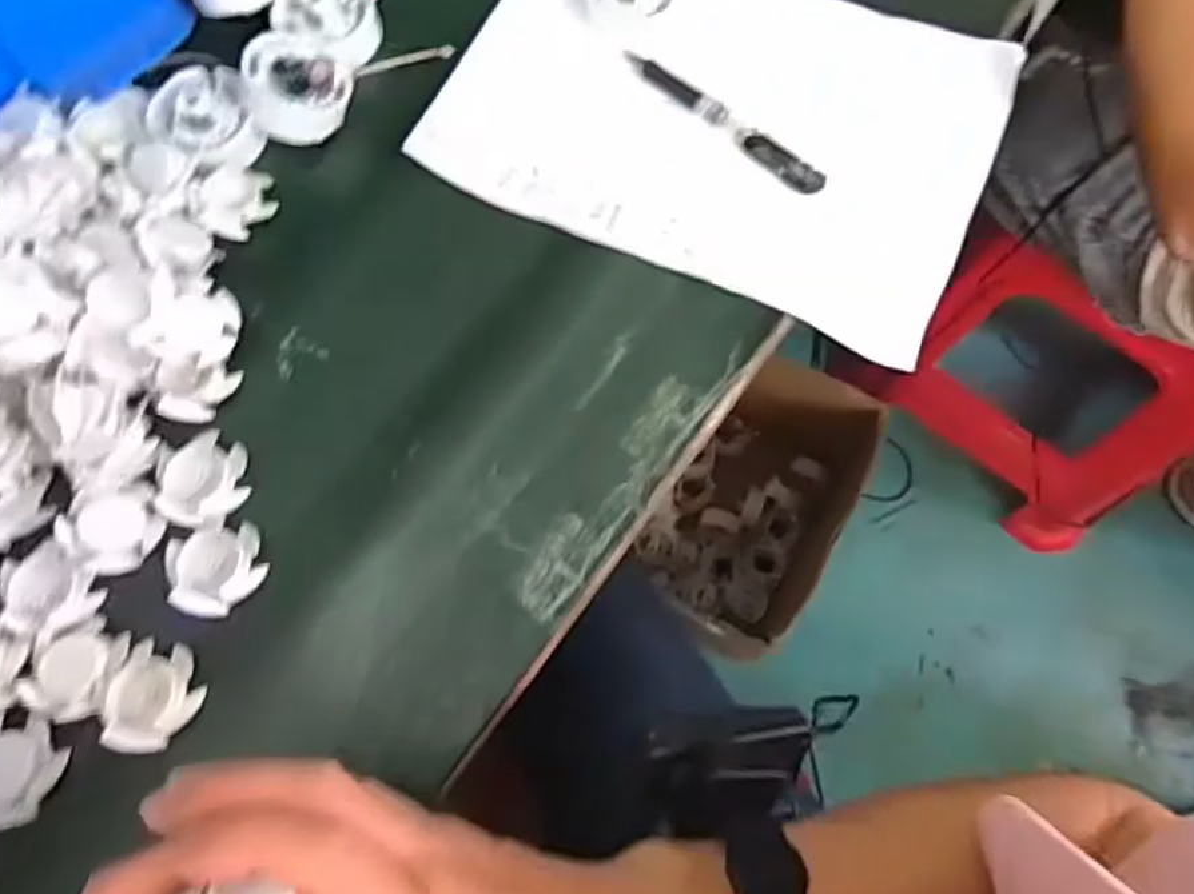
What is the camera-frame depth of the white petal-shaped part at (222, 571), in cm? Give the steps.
Opposite edges: (164, 568), (269, 568)
Actual size across the view ~ 4.7 cm
Size in pixels = 269 - 164 = 105 px
Focal length ~ 870 px
Distance from the camera = focal length * actual size / size in pixels = 870 * 4.7 / 105 = 38.9 cm
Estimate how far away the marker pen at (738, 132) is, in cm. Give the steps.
Opposite edges: (626, 54), (822, 190)
Actual size across the view ~ 13.4 cm
Size in pixels = sqrt((822 - 626)**2 + (190 - 54)**2) = 239 px
Distance from the camera = focal length * actual size / size in pixels = 870 * 13.4 / 239 = 48.8 cm
